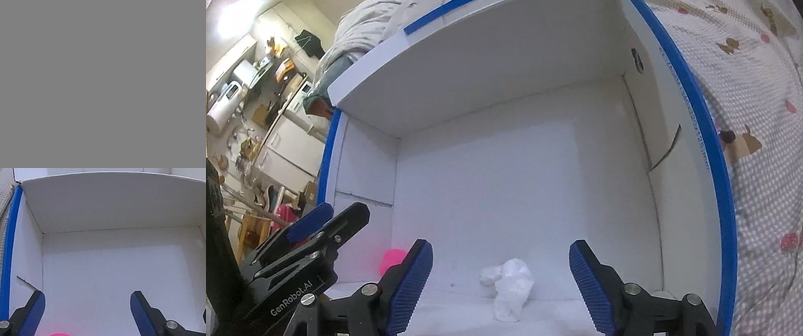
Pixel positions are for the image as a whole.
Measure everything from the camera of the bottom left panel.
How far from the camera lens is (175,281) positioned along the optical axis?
0.251 m

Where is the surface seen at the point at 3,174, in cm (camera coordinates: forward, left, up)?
(37.0, 30.2, 24.2)

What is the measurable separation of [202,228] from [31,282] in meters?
0.343

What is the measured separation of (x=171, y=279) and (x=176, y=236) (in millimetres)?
90

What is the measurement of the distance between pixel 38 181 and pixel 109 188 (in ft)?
0.297

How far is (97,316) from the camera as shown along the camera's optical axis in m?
0.220

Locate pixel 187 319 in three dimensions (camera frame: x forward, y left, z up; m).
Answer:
(0.222, -0.146, -0.113)

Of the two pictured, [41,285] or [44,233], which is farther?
[44,233]

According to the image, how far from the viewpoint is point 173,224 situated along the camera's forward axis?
28.9 centimetres

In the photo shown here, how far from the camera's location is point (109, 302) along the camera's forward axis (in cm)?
23.1

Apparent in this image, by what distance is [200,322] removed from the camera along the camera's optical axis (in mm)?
219

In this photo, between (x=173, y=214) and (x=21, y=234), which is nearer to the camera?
(x=21, y=234)

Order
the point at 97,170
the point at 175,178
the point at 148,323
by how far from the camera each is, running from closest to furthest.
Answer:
the point at 148,323, the point at 175,178, the point at 97,170

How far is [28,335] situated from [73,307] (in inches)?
6.08

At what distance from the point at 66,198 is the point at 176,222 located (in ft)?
0.698

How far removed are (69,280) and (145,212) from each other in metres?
0.165

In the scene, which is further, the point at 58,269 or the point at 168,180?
the point at 58,269

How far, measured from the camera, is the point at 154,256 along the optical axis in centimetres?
26.8

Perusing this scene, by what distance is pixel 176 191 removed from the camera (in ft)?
0.679

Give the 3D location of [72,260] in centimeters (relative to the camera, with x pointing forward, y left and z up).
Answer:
(25.6, 5.0, -1.4)

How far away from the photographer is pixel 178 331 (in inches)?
2.69

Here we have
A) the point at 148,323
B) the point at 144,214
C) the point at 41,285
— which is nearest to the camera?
the point at 148,323

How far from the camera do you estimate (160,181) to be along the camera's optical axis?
0.189 meters
